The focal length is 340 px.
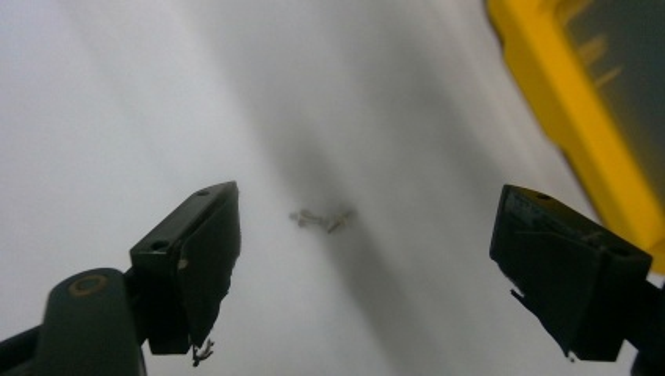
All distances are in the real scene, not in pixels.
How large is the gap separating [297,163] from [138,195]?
78mm

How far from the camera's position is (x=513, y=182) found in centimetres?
17.8

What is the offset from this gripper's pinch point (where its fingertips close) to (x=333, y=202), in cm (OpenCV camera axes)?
(-0.8, 0.1, 5.9)

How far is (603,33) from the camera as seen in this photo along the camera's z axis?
137 mm

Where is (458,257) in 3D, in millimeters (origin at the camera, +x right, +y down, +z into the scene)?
(66, 37, 177)

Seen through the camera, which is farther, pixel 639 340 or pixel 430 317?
pixel 430 317

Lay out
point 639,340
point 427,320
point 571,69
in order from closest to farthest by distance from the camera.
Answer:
point 639,340 → point 571,69 → point 427,320

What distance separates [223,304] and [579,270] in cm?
15.1

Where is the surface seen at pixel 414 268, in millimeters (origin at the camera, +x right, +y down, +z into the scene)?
(43, 42, 175)

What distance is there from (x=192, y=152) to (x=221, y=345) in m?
0.10

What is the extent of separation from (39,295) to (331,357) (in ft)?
0.47

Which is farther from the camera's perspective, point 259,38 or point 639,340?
point 259,38

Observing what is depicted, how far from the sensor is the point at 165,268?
64mm

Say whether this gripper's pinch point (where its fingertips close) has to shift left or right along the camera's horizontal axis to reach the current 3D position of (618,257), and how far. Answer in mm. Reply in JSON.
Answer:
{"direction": "right", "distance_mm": 44}

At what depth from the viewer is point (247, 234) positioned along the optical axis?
169 mm

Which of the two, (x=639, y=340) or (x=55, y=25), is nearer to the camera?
(x=639, y=340)

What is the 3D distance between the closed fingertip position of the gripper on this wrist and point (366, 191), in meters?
0.06

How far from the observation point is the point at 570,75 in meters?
0.15

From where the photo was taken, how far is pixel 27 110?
15.9 centimetres

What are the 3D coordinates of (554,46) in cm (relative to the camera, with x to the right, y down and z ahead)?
(10.0, -6.4, 15.2)

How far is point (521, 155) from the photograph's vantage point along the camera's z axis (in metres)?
0.18

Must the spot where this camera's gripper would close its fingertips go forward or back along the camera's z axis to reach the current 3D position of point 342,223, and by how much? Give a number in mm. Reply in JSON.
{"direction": "forward", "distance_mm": 60}

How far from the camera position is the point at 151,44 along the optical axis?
163 mm

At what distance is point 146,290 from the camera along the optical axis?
65 mm

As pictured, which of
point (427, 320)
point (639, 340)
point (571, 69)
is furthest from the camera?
point (427, 320)

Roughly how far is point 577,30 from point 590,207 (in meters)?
0.09
